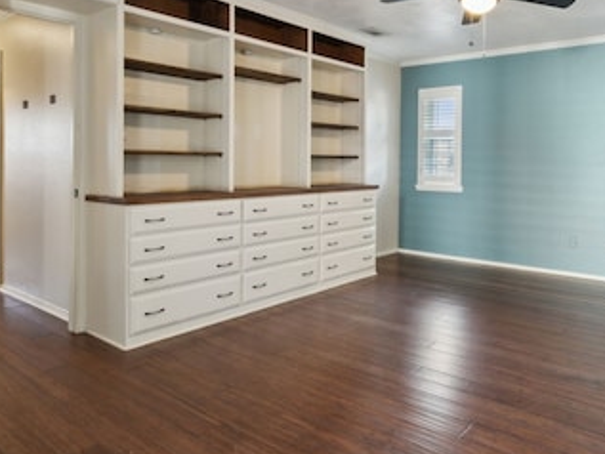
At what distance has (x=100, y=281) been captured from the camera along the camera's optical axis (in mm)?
3896

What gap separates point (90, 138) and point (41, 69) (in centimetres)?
100

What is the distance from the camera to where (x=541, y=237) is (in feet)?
17.2

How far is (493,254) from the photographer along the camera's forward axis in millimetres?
5719

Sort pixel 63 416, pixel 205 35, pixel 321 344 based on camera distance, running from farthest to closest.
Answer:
pixel 205 35 > pixel 321 344 > pixel 63 416

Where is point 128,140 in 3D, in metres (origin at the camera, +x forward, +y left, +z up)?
(4.11, 1.27, 0.69)

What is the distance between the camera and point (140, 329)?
3709mm

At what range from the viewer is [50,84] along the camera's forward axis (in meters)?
4.30

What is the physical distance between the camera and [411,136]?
6.43m

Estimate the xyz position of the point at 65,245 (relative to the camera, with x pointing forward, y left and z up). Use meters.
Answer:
(4.24, 1.71, -0.09)

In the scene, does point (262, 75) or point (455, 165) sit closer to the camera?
point (262, 75)

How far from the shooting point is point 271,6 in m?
4.37

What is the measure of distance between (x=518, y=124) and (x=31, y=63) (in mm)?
4734

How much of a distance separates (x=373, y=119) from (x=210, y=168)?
8.21ft

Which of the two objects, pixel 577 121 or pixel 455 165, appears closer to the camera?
pixel 577 121

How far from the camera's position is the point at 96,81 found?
3.83m

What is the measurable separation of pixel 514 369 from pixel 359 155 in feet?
10.5

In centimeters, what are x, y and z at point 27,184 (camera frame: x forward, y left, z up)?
(475, 223, 41)

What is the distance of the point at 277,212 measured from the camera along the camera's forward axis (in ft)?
14.5

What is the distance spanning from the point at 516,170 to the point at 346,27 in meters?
2.51

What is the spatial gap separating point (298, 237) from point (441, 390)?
219cm

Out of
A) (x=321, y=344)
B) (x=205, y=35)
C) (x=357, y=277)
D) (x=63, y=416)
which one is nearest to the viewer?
(x=63, y=416)

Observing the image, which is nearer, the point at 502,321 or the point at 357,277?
the point at 502,321
